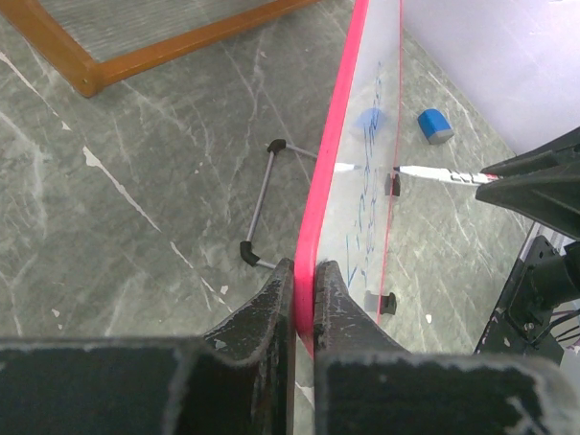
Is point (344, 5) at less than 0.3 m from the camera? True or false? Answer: false
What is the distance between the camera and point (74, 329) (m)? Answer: 0.318 m
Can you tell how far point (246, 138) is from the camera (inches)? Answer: 18.3 in
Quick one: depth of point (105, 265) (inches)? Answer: 13.6 in
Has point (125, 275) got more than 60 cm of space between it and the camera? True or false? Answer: false
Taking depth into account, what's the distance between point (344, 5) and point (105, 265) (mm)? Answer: 558 mm
